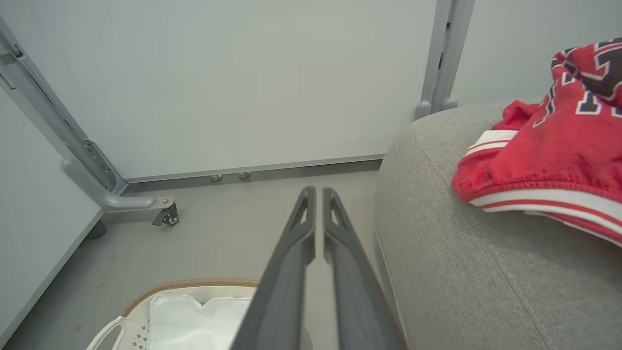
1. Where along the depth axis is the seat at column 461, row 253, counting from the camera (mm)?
219
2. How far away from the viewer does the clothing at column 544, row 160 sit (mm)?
161
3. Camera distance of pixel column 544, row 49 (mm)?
529
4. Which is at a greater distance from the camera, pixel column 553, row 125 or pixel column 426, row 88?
pixel column 426, row 88
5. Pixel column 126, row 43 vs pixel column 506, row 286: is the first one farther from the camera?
yes
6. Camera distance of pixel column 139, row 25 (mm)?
496
